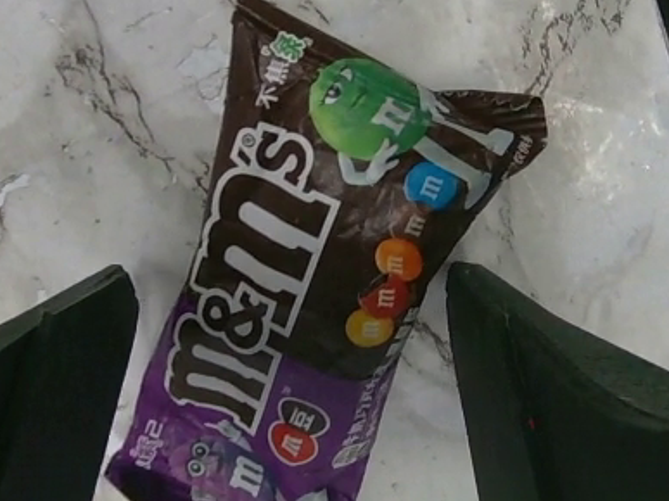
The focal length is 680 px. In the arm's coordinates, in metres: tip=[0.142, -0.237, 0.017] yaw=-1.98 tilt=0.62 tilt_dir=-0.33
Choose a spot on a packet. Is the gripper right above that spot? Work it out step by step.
Packet: at (353, 173)
Where the gripper would land: (289, 279)
Gap right in the image ~ 0.014 m
Gap up in the image ~ 0.029 m
Image right, in the arm's axes = (cos(yaw), sin(yaw)) = (cos(-1.98), sin(-1.98)) = (-0.398, -0.917)
Image up, in the arm's axes = (-sin(yaw), cos(yaw)) = (0.917, -0.398)
Move = gap right * image right + gap up * image up = 0.014 * (-0.398, -0.917) + 0.029 * (0.917, -0.398) = (0.021, -0.024) m
New position = tip + move = (0.142, -0.237) + (0.021, -0.024) = (0.163, -0.261) m
Length of the move = sqrt(0.021**2 + (-0.024)**2) = 0.032 m
Lined up (within 0.02 m)? 0.032 >= 0.02, so no
